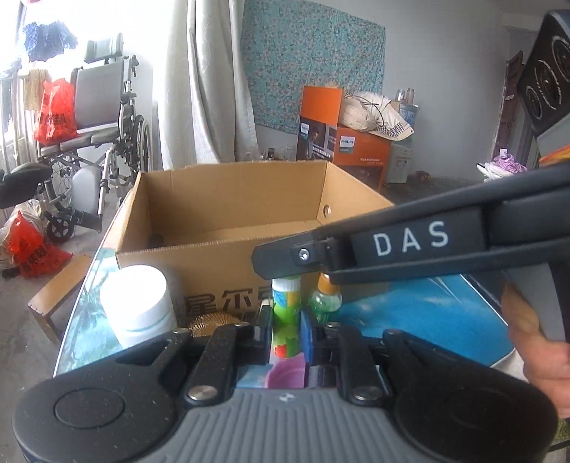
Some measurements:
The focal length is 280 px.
The wheelchair at pixel x=103, y=141 vs the orange box at pixel x=343, y=144: is the first one farther from the camera? Write 1 for yes and 0 for no. -> 0
hey which is further back, the dropper bottle at pixel x=326, y=298 or the spot at x=476, y=168 -> The spot at x=476, y=168 is deeper.
Is the distance from the camera to the blue tabletop at pixel x=425, y=320 smaller than the distance from the camera to the open cardboard box at pixel x=223, y=260? Write 1 for yes and 0 for no. -> 0
Q: distance between the blue tabletop at pixel x=425, y=320 and the wheelchair at pixel x=103, y=141 (inches)? -> My estimate is 55.4 inches.
